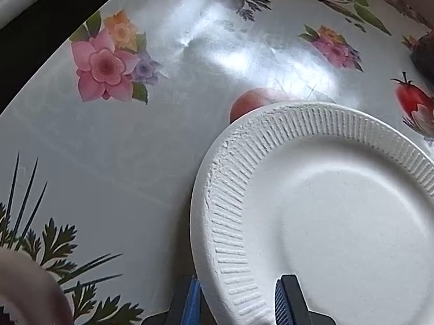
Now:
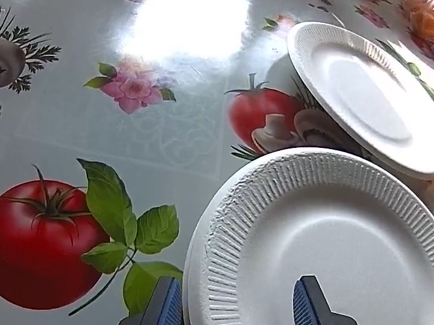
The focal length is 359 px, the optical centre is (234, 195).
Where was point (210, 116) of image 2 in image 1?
out of view
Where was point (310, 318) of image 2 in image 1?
on the gripper
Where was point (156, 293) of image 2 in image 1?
on the gripper
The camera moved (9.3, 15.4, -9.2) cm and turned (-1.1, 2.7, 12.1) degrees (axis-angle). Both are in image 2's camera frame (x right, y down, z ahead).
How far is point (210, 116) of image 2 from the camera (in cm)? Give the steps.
Match in image 1: out of view, so can't triangulate
Depth by eye ~ 22.7 cm
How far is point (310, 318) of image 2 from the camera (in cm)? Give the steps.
Match in image 1: it moves with the camera, so can't triangulate
Depth by eye ~ 9.9 cm
